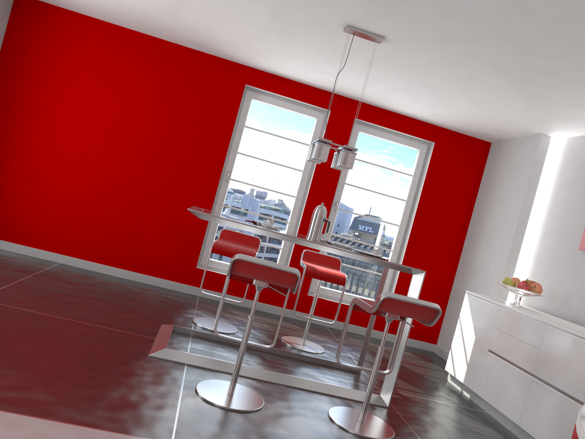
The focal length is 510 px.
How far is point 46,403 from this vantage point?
2332 mm

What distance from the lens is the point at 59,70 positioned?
5.31 m

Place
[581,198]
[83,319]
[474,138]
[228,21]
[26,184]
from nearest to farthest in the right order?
[83,319] < [228,21] < [581,198] < [26,184] < [474,138]

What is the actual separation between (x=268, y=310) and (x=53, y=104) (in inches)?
126

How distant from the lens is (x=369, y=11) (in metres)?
3.43

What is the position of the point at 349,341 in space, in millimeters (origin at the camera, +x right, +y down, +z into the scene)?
(612, 1300, 5398)

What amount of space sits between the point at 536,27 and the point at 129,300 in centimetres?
383

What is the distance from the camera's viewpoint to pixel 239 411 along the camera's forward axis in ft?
9.26

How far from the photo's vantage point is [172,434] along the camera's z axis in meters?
2.36

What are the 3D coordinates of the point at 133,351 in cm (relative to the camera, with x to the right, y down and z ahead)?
(-104, 87, 332)

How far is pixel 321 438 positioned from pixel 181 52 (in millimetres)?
4277

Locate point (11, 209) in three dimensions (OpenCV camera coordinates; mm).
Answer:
(-2940, -105, 5305)

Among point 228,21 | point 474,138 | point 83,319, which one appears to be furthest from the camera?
point 474,138

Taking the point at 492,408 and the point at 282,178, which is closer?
the point at 492,408

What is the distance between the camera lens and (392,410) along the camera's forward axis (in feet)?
11.6

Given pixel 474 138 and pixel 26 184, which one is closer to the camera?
pixel 26 184

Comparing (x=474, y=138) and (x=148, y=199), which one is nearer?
(x=148, y=199)

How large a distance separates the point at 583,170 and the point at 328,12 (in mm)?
2866

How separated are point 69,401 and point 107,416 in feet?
0.68

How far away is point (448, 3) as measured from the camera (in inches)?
119

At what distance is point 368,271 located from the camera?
6041 mm

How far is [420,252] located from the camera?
5998 millimetres

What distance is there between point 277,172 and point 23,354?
11.6 ft
